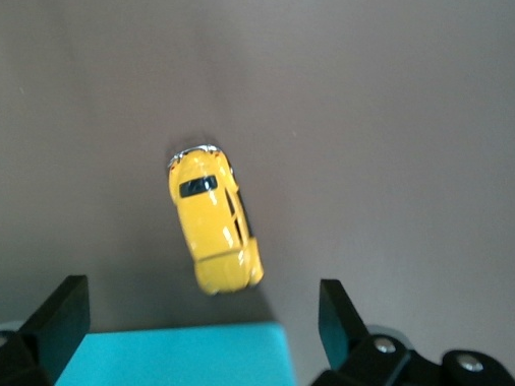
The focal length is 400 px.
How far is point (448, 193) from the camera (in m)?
0.283
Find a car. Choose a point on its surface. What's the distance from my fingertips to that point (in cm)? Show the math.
Where the fingertips would meet: at (207, 286), depth: about 16.4 cm
Car: at (214, 221), depth: about 26.2 cm
Ahead = object depth - fingertip depth = 26.2 - 16.4 = 9.8 cm
Right of the fingertips: about -0.2 cm
Down from the fingertips: about -0.8 cm
Distance = sqrt(ahead^2 + right^2 + down^2) = sqrt(9.8^2 + (-0.2)^2 + (-0.8)^2) = 9.8 cm
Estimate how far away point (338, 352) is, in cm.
12.1
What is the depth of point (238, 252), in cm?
27.0
